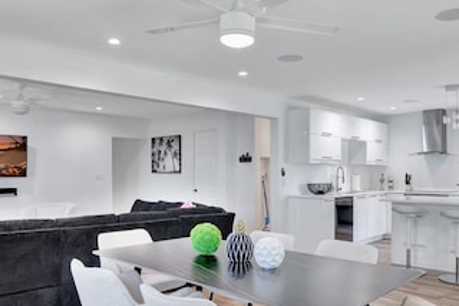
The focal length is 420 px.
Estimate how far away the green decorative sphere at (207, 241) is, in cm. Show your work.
Edges: (189, 238), (222, 238)
Real size ~ 21.7 cm
Apparent size = 222 - 189 = 33 px
Distance from the camera = focal length * real size / apparent size = 420 * 21.7 / 33 = 276.2 cm
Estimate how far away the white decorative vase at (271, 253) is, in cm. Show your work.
Edges: (269, 236), (269, 270)
Real size ~ 19.2 cm
Apparent size = 270 - 236 = 34 px
Distance from the camera = focal length * real size / apparent size = 420 * 19.2 / 34 = 237.2 cm
